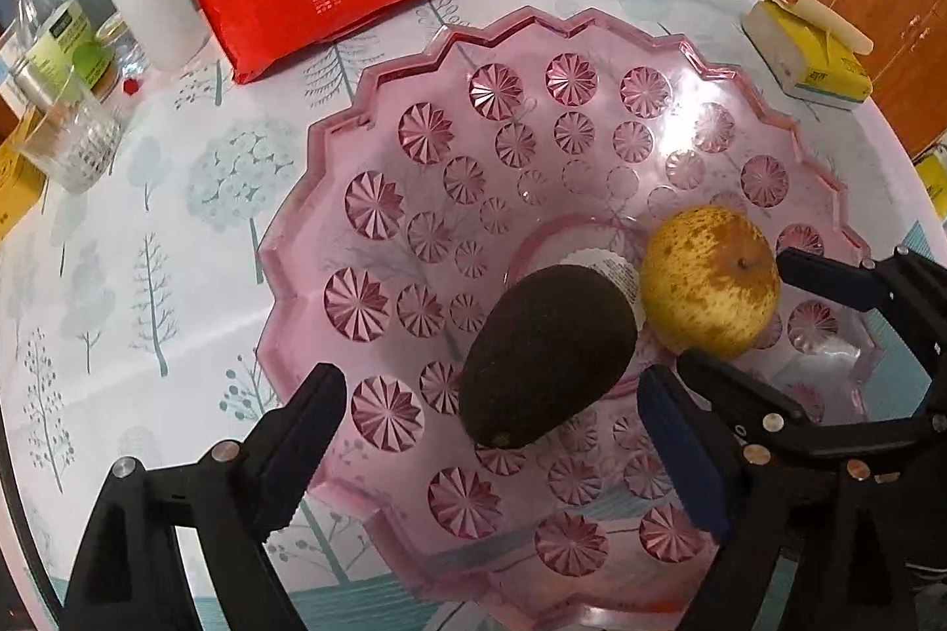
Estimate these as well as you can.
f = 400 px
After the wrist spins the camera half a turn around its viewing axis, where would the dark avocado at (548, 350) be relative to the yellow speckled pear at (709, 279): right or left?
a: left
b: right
b
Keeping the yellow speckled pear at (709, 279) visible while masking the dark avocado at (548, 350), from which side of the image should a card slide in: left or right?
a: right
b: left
b
